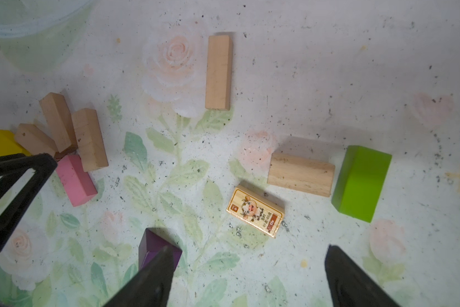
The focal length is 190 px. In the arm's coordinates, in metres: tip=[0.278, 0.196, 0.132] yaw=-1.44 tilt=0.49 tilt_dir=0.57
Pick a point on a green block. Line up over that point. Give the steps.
Green block: pixel (362, 183)
Going straight down, the gripper lands at: (271, 194)
Error right in the image ~ 0.084 m
Error up in the image ~ 0.020 m
Image right, in the arm's axes = (cos(yaw), sin(yaw)) = (cos(-1.44), sin(-1.44)) = (0.130, -0.991)
Image up, in the arm's axes = (-sin(yaw), cos(yaw)) = (0.991, 0.130)
Move = error right * image right + error up * image up = 0.084 * (0.130, -0.991) + 0.020 * (0.991, 0.130) = (0.031, -0.081) m
New position = tip + move = (0.278, 0.196) + (0.031, -0.081) = (0.309, 0.115) m
Distance to move = sqrt(0.031**2 + (-0.081)**2) = 0.087 m
Lined up to begin with (within 0.02 m)? 0.087 >= 0.02, so no
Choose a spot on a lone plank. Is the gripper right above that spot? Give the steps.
Lone plank: pixel (218, 72)
Going straight down, the gripper lands at: (271, 194)
Error right in the image ~ -0.057 m
Error up in the image ~ 0.128 m
Image right, in the arm's axes = (cos(yaw), sin(yaw)) = (cos(-1.44), sin(-1.44)) = (0.130, -0.991)
Image up, in the arm's axes = (-sin(yaw), cos(yaw)) = (0.991, 0.130)
Move = error right * image right + error up * image up = -0.057 * (0.130, -0.991) + 0.128 * (0.991, 0.130) = (0.119, 0.073) m
New position = tip + move = (0.278, 0.196) + (0.119, 0.073) = (0.397, 0.269) m
Distance to move = sqrt(0.119**2 + 0.073**2) = 0.140 m
Lined up (within 0.02 m)? 0.140 >= 0.02, so no
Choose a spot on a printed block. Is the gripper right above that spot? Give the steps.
Printed block: pixel (255, 215)
Going straight down, the gripper lands at: (271, 194)
Error right in the image ~ -0.015 m
Error up in the image ~ -0.018 m
Image right, in the arm's axes = (cos(yaw), sin(yaw)) = (cos(-1.44), sin(-1.44)) = (0.130, -0.991)
Image up, in the arm's axes = (-sin(yaw), cos(yaw)) = (0.991, 0.130)
Move = error right * image right + error up * image up = -0.015 * (0.130, -0.991) + (-0.018) * (0.991, 0.130) = (-0.020, 0.013) m
New position = tip + move = (0.278, 0.196) + (-0.020, 0.013) = (0.258, 0.209) m
Distance to move = sqrt((-0.020)**2 + 0.013**2) = 0.024 m
Lined up (within 0.02 m)? 0.024 >= 0.02, so no
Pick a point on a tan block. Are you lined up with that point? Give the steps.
Tan block: pixel (301, 174)
Going straight down, the gripper lands at: (271, 194)
Error right in the image ~ 0.032 m
Error up in the image ~ 0.026 m
Image right, in the arm's axes = (cos(yaw), sin(yaw)) = (cos(-1.44), sin(-1.44)) = (0.130, -0.991)
Image up, in the arm's axes = (-sin(yaw), cos(yaw)) = (0.991, 0.130)
Move = error right * image right + error up * image up = 0.032 * (0.130, -0.991) + 0.026 * (0.991, 0.130) = (0.030, -0.028) m
New position = tip + move = (0.278, 0.196) + (0.030, -0.028) = (0.308, 0.168) m
Distance to move = sqrt(0.030**2 + (-0.028)**2) = 0.041 m
Lined up (within 0.02 m)? 0.041 >= 0.02, so no
